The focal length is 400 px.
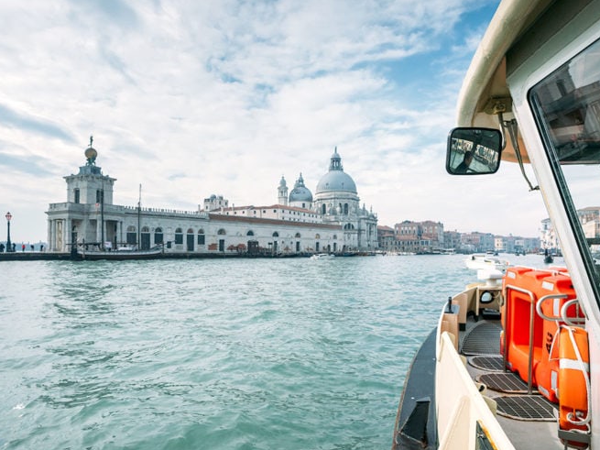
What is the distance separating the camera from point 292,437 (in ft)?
14.0

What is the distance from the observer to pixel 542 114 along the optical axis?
1.54 meters

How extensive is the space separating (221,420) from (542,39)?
4771 millimetres

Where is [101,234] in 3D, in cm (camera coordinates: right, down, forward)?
(-2537, 124, 5086)

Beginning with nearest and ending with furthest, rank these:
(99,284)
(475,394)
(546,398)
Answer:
1. (475,394)
2. (546,398)
3. (99,284)

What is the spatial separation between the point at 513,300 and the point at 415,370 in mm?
1586

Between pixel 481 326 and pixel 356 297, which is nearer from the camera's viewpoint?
pixel 481 326

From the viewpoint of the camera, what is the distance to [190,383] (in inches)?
232

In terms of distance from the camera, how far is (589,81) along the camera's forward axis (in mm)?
1343

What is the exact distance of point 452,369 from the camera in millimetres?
2082

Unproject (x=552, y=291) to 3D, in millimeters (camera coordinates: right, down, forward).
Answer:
(1527, 407, 2377)

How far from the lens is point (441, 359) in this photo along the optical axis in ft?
8.90

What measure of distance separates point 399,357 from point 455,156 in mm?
5950

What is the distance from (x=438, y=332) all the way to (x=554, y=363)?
1283 mm

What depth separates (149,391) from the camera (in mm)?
5528

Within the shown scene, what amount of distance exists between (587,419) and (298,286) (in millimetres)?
20046

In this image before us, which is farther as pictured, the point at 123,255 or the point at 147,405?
the point at 123,255

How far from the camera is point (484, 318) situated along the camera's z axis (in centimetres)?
517

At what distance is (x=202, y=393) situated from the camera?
216 inches

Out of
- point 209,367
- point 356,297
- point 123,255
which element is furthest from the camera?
point 123,255

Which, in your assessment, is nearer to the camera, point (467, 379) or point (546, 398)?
point (467, 379)

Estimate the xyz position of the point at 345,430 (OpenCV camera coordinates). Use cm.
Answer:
(52, 235, 444)

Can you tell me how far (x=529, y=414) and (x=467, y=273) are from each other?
34928 mm
